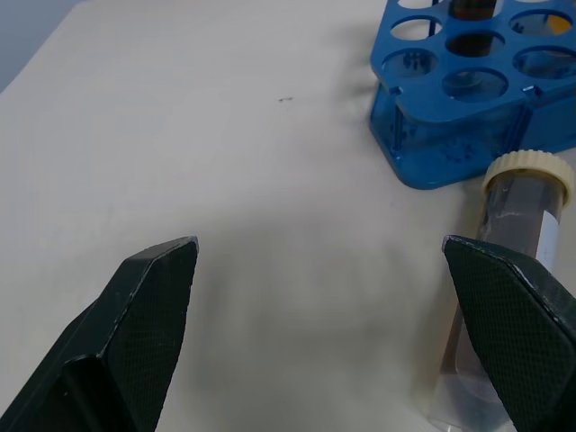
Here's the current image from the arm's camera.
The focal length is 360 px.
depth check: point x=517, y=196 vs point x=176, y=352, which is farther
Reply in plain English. Point x=517, y=196 is the more distant one.
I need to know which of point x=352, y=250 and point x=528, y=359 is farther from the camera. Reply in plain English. Point x=352, y=250, I'd say.
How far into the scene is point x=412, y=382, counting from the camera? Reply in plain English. The depth is 0.130 meters.
